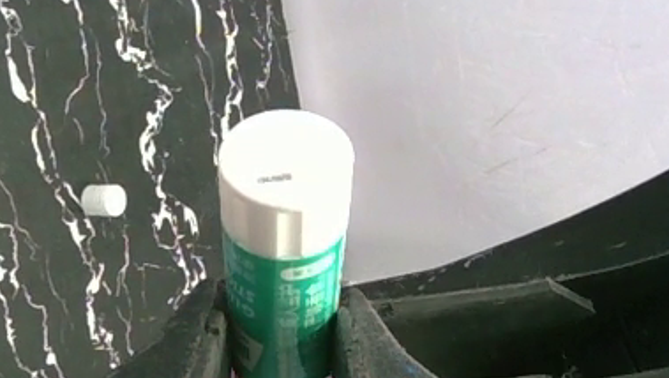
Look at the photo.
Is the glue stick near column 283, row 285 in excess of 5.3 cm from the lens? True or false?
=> True
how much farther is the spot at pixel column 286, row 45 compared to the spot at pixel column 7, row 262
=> ~31.5 cm
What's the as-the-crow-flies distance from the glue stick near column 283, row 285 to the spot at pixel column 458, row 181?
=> ~66.8 cm
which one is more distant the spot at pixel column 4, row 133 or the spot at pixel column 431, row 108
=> The spot at pixel column 431, row 108
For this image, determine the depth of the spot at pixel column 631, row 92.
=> ~68.5 cm
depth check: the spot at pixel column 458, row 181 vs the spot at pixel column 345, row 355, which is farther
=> The spot at pixel column 458, row 181
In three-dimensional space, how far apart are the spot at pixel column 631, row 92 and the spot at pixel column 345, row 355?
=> ~63.7 cm
